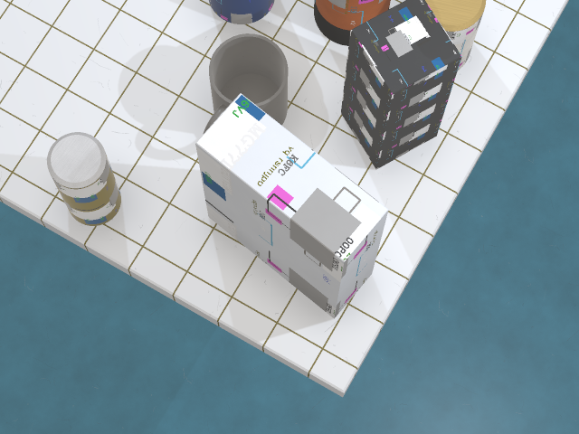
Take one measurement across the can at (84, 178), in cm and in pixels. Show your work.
Real size ≈ 5.1 cm
Edge pixels: (60, 191), (110, 166)
Size in pixels = sqrt((110 - 60)^2 + (191 - 166)^2) = 56 px
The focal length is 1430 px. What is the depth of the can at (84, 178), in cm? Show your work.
Depth = focal length * real size / size in pixels = 1430 * 5.1 / 56 = 130.2 cm
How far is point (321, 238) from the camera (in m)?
1.161
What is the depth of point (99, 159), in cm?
127.4
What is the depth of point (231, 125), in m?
1.187
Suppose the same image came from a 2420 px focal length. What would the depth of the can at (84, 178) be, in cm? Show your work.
Depth = focal length * real size / size in pixels = 2420 * 5.1 / 56 = 220.4 cm
